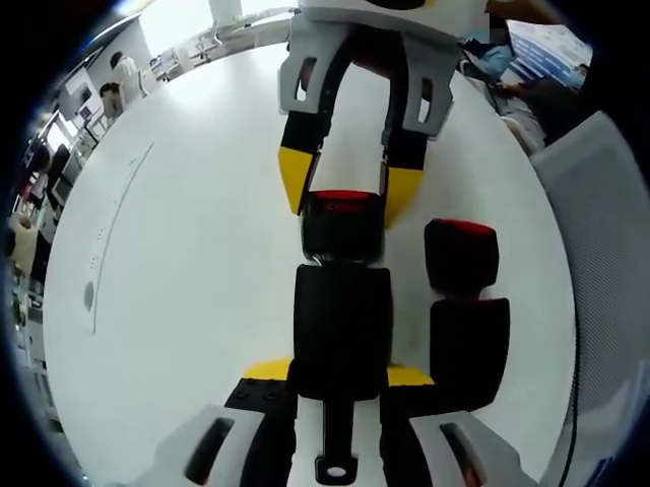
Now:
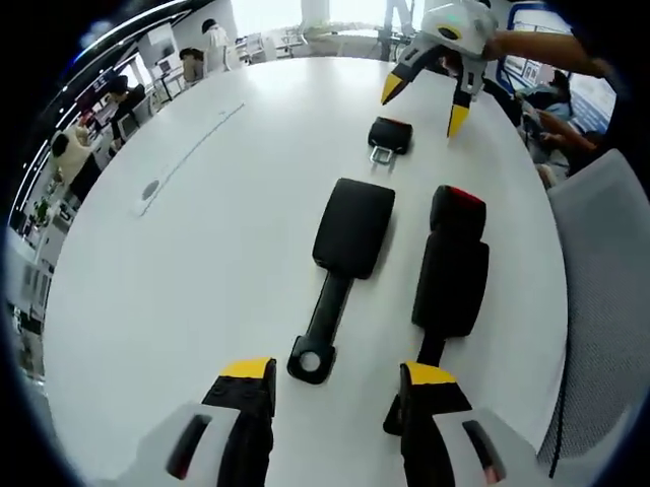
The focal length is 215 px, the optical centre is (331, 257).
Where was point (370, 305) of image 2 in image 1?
hidden
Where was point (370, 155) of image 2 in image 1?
hidden
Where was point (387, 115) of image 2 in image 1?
hidden
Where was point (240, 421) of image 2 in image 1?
on the gripper
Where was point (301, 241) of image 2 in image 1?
hidden
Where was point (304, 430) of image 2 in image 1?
out of view
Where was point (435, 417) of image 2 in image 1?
on the gripper
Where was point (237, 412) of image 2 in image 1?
on the gripper
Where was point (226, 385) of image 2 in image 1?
on the gripper
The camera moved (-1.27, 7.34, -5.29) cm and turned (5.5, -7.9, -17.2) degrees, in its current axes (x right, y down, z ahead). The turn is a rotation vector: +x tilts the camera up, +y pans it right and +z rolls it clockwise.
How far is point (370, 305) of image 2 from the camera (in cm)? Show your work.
Same point in image 1: hidden, so can't triangulate
Estimated depth ~ 14.8 cm
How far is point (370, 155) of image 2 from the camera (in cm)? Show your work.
Same point in image 1: hidden, so can't triangulate
Estimated depth ~ 21.1 cm
